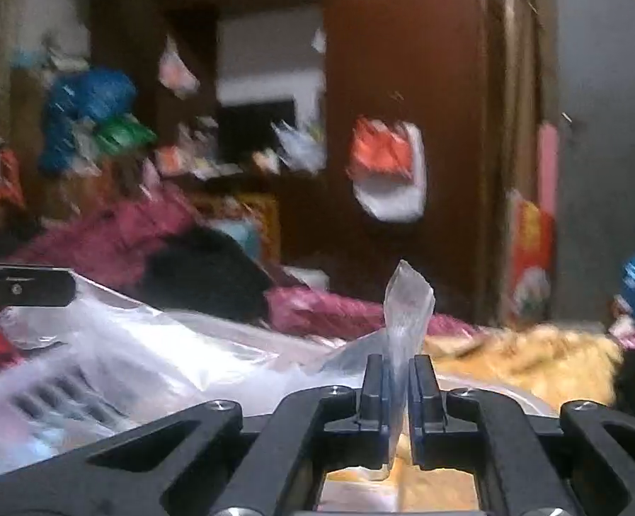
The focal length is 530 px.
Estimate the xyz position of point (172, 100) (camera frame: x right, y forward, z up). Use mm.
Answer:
(-929, 3134, 969)

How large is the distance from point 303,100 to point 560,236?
1.697 metres

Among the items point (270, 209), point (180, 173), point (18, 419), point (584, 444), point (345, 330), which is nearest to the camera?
point (584, 444)

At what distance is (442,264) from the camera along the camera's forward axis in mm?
2410

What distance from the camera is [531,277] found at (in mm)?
2371

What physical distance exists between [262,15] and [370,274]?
1.837 meters

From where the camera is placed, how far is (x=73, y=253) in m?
1.350

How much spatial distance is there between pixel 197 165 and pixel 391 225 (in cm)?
135.1

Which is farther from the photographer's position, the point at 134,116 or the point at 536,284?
the point at 134,116

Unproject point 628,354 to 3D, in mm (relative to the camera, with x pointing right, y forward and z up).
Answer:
(642, 955, -210)

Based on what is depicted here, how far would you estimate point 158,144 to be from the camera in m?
3.112

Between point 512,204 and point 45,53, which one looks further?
point 45,53

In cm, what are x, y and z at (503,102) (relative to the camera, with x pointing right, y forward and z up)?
(88.3, 236.1, 75.4)

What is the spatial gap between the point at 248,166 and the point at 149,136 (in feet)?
2.273

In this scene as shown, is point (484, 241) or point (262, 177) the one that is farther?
point (262, 177)

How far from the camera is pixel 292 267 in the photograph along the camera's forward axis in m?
2.832

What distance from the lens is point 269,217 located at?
109.83 inches

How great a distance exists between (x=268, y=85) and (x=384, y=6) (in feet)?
3.767

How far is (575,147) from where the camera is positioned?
7.448 ft

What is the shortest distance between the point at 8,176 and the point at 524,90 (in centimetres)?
321.1

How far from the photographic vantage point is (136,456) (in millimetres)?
79

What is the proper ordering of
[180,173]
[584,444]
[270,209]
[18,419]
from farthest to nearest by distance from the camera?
1. [180,173]
2. [270,209]
3. [18,419]
4. [584,444]

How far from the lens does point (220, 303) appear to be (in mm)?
1340
